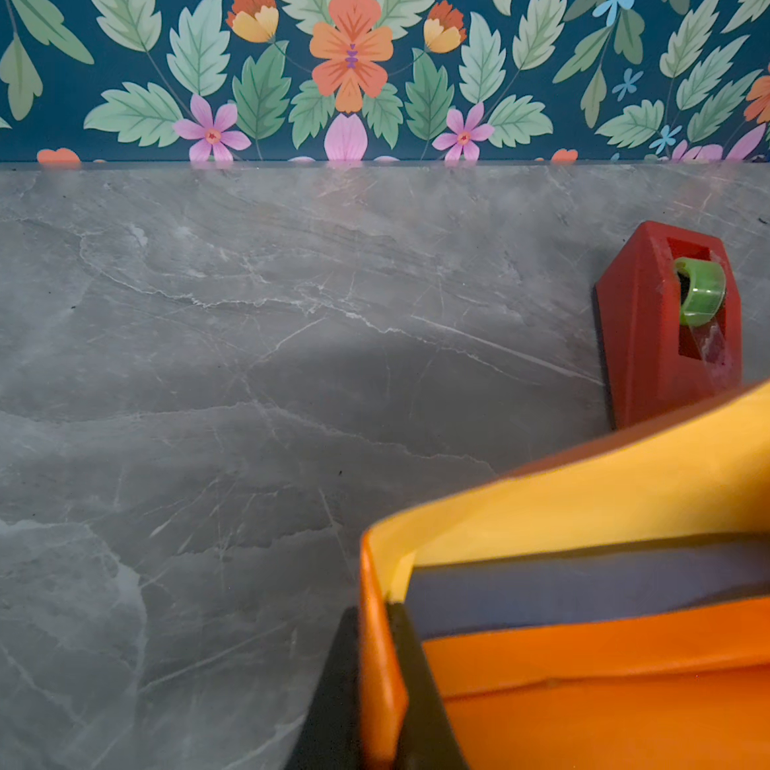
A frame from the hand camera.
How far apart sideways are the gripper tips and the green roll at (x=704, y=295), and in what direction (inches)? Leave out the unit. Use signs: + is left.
-8.1
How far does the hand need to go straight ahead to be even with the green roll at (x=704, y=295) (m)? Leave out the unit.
0.201
